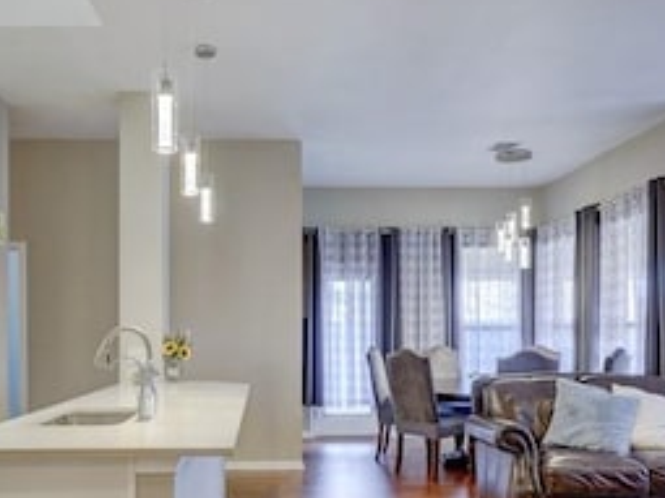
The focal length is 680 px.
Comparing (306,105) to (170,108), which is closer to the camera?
(170,108)

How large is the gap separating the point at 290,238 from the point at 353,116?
120 centimetres

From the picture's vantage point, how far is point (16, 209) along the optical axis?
19.7ft

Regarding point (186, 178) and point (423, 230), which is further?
point (423, 230)

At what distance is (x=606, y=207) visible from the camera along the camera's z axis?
22.8 ft

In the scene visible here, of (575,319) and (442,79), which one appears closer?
(442,79)

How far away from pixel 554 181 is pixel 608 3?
4765 millimetres

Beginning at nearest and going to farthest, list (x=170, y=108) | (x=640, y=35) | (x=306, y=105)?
(x=170, y=108)
(x=640, y=35)
(x=306, y=105)

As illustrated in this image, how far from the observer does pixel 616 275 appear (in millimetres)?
6733

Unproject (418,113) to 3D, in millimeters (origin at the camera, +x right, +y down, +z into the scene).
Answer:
(658, -1045, 5726)

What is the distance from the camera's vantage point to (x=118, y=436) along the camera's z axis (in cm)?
217

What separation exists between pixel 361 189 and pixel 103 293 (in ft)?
12.3

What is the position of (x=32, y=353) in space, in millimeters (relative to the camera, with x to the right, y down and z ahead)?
(-2662, 932, 5782)

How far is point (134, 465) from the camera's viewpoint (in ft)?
6.64

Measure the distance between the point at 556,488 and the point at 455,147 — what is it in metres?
3.77

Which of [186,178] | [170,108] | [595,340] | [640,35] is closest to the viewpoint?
[170,108]

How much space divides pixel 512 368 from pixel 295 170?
293cm

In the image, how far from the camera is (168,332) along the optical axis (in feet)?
18.5

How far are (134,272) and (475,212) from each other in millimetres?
5097

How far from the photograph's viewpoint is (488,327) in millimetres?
8583

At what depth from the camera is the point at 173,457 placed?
6.62ft

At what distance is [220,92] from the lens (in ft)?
16.5

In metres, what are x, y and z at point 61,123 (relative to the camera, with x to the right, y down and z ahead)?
(-2.27, -1.01, 5.68)
